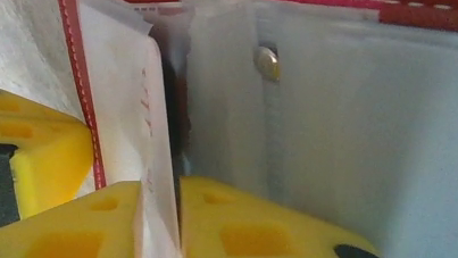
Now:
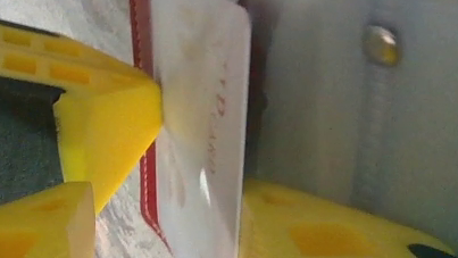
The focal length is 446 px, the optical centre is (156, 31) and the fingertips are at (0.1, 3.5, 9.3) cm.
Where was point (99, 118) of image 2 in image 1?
[46, 165]
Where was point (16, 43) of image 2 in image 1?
out of view
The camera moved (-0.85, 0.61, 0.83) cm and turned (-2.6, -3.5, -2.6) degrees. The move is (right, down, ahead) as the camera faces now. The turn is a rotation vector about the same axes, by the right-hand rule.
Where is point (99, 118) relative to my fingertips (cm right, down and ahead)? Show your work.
Same point in image 1: (46, 165)
Lens distortion: small
Without the rotation = (46, 165) rotated by (2.6, 3.5, 2.6) degrees = (70, 137)
Disparity in x = 70 - 99 = -29 px
Pixels from centre = 70 - 156 = -86 px
Depth = (focal length * move right - pixels from centre * move ahead) / disparity = (446 * (-0.85) - (-86) * 0.83) / (-29) = (-379.1 - (-71.38)) / (-29) = -307.72 / (-29) = 10.6 cm
Right of the camera = (x - centre x) * depth / focal length = (99 - 156) * 10.6 / 446 = -1.4 cm
Down from the camera = (y - centre y) * depth / focal length = (118 - 31) * 10.6 / 446 = 2.1 cm
From the fingertips = (right, down, depth) - fingertips = (-1.4, 2.1, 10.6) - (0.1, 3.5, 9.3) = (-1.5, -1.4, 1.3) cm
Is that point where the fingertips would close? no
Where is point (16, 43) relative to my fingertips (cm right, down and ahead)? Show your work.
Same point in image 1: out of view, so can't triangulate
Estimated depth ~ 12.1 cm
Right of the camera = (x - centre x) * depth / focal length = (16 - 156) * 12.1 / 446 = -3.8 cm
Down from the camera = (y - centre y) * depth / focal length = (43 - 31) * 12.1 / 446 = 0.3 cm
From the fingertips = (right, down, depth) - fingertips = (-3.8, 0.3, 12.1) - (0.1, 3.5, 9.3) = (-3.9, -3.2, 2.8) cm
Is that point where the fingertips would close? no
